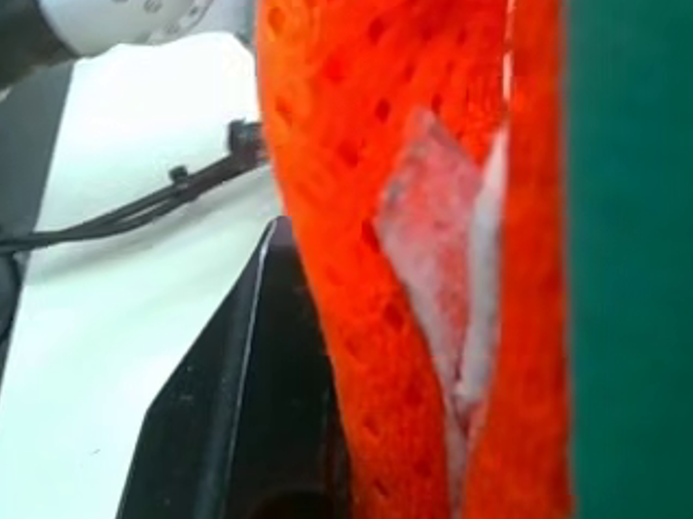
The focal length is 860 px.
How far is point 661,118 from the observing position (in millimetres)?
47

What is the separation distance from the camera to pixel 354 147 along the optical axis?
0.06 meters

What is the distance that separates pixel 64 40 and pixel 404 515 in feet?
0.97

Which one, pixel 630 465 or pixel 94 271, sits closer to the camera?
pixel 630 465

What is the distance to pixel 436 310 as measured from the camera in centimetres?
5.9

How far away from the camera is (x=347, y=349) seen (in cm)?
6.2

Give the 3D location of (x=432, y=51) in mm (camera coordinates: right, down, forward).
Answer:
(6, -15, 60)

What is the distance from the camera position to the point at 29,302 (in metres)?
0.39

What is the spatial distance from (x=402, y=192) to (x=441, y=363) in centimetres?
1.2

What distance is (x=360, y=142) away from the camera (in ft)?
0.20

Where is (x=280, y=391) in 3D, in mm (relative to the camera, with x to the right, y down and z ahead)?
(-5, 10, 64)

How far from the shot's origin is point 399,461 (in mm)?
63

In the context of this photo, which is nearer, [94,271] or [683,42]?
[683,42]

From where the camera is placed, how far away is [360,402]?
6.2cm

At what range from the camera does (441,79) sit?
60 mm

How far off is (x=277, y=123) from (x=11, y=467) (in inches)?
11.05

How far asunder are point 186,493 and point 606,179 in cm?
3.4

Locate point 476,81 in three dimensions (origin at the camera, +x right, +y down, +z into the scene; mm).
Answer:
(9, -13, 60)

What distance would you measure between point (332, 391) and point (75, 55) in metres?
0.30
